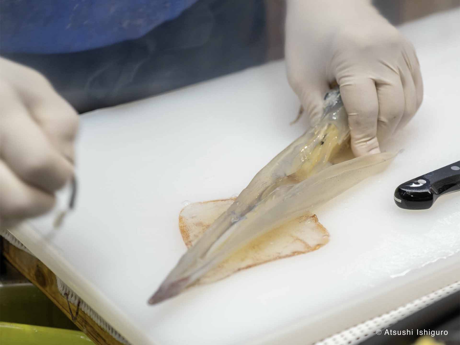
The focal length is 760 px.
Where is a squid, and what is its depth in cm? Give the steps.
Pixel: (278, 194)
Endpoints: (148, 301), (348, 137)
Size in the image = √((348 - 148)² + (301 - 137)²) = 259 px
True size ≈ 16.5 cm
Depth = focal length · true size / size in the image = 760 · 16.5 / 259 = 48.4 cm
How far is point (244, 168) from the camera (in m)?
0.53
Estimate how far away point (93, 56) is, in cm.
48.8
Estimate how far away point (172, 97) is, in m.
0.58
